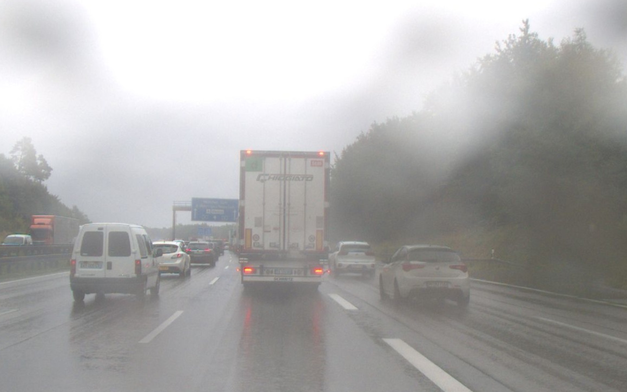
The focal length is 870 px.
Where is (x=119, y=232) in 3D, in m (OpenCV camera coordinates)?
(-4.68, 0.83, 21.00)

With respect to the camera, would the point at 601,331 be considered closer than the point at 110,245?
Yes

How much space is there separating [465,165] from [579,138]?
18470 mm

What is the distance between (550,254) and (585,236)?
4.73 m

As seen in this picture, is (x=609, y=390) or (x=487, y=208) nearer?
(x=609, y=390)

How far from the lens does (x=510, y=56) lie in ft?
258

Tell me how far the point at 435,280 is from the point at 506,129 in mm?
50919

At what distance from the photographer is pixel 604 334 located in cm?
1529

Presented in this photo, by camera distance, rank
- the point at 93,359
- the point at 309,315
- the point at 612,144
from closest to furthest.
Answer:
the point at 93,359, the point at 309,315, the point at 612,144

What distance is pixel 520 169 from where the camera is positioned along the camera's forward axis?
188ft

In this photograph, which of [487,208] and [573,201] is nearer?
[573,201]

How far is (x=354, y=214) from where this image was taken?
25.1 metres

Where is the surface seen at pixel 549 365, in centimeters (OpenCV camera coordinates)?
(273, 186, 1008)

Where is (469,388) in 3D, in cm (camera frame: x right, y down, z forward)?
(165, 195, 923)

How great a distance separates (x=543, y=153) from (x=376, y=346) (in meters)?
36.1

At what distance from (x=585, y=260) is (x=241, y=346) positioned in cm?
3495

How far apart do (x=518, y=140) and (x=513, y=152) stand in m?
1.41

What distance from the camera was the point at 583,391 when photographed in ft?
29.8

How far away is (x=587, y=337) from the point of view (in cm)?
1461

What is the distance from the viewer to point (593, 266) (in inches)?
2035

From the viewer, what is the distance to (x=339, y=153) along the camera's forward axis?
25.1 meters

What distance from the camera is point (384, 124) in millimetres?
24850

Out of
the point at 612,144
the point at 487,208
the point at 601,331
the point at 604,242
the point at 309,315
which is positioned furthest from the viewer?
the point at 487,208
